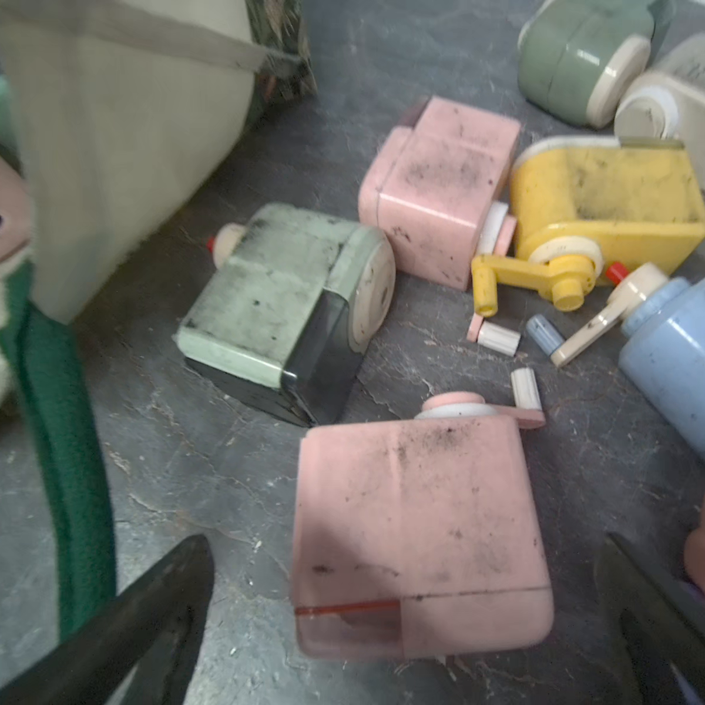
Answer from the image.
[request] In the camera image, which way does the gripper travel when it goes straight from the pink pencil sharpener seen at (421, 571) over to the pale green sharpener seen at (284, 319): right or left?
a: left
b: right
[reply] a
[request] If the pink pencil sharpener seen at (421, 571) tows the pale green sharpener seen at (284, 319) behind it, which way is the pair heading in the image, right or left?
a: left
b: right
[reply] b
